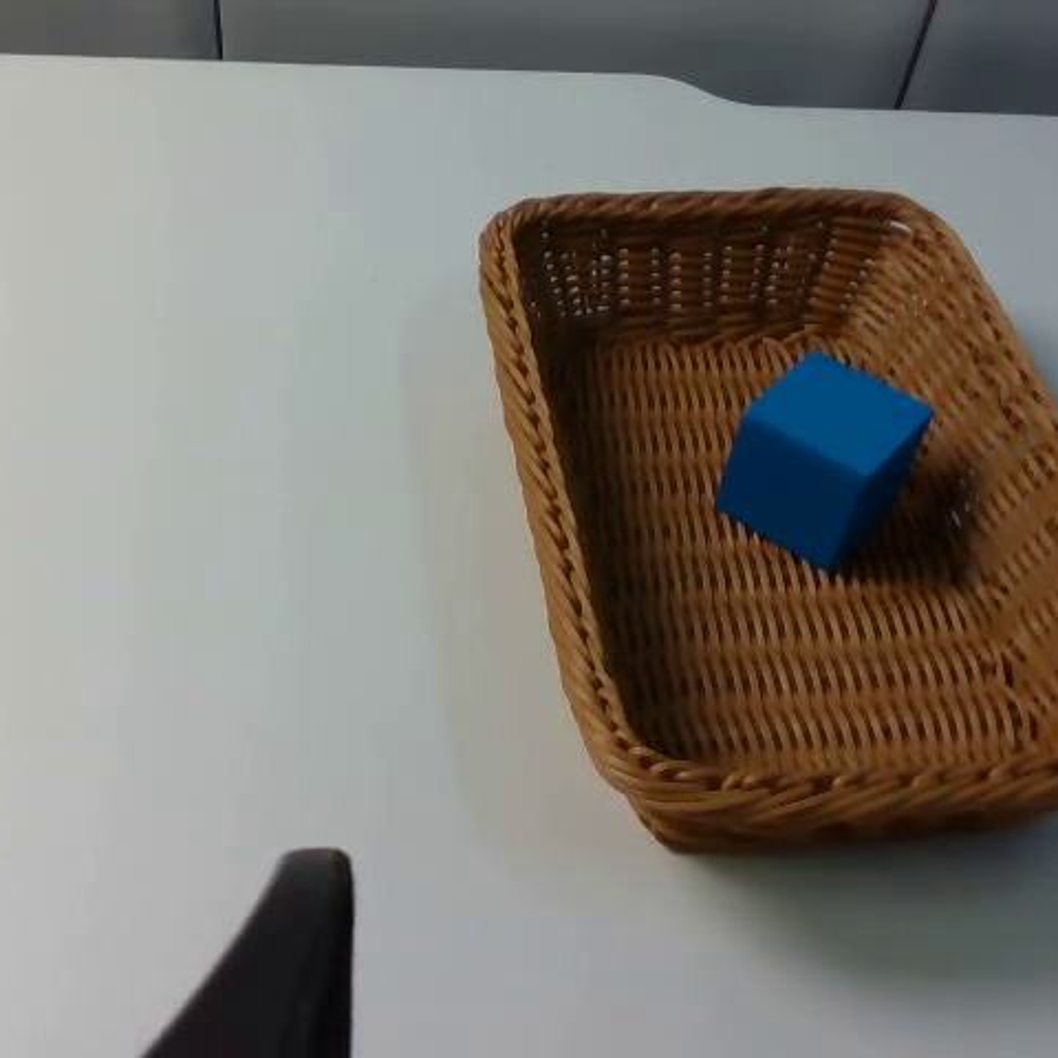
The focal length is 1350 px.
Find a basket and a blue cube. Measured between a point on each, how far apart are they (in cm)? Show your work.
Basket: pixel (768, 699), depth ≈ 47.7 cm
Blue cube: pixel (827, 441), depth ≈ 48.4 cm
Offset in the image plane ≈ 9.4 cm
Depth offset = 48.4 − 47.7 = 0.7 cm
Distance = √(offset in the image plane² + depth offset²) = √(9.4² + 0.7²) = 9.4 cm
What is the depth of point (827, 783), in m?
0.393
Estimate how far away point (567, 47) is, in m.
0.803
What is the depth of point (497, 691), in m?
0.485
